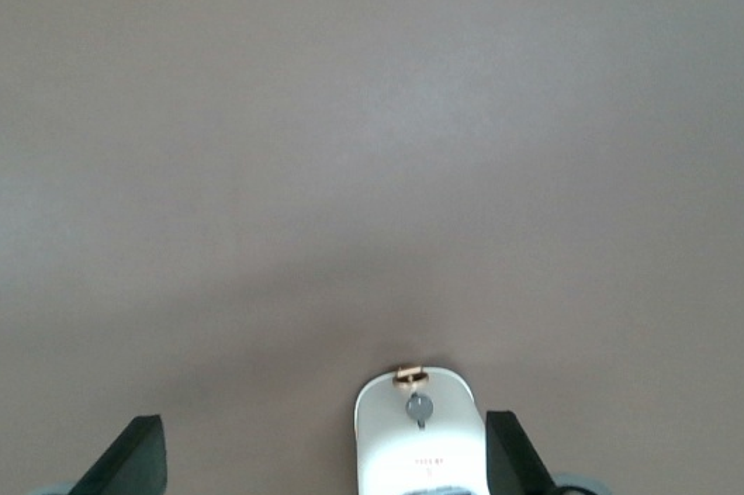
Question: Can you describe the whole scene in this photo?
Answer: A mostly bare, plain grey-brown surface fills the view, with soft patches of light and shadow on it. At the bottom, a pale object with a rounded end, a copper-coloured fitting and a small grey disc sits between two dark gripper fingers.

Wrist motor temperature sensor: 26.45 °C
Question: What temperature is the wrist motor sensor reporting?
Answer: The wrist motor sensor is reporting 26.45 °C.

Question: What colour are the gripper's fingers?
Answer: The gripper's fingers are dark, close to black.

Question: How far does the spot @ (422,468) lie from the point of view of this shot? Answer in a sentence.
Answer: I'd estimate 48.3 cm.

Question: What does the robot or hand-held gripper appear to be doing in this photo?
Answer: It seems to be reaching for or handling an object that lies between its two fingers.

